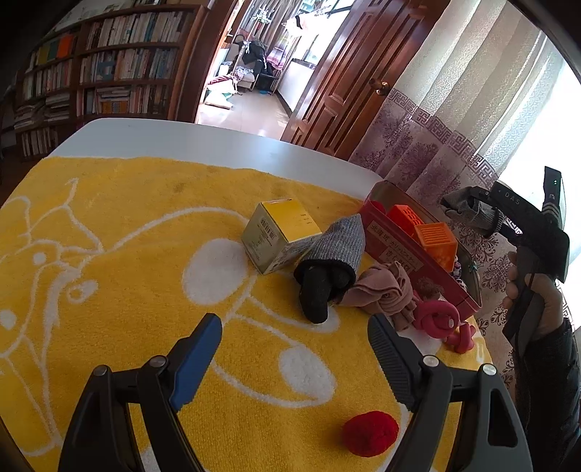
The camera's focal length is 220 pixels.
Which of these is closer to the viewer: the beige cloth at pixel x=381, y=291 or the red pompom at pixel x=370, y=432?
The red pompom.
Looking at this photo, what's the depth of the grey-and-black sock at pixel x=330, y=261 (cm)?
Approximately 18.2 centimetres.
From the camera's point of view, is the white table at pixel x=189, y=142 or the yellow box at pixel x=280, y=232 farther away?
The white table.
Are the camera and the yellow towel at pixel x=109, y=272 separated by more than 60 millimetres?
Yes.
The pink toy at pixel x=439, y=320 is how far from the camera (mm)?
Approximately 219 millimetres.
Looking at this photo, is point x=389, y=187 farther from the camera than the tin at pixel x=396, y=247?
Yes.
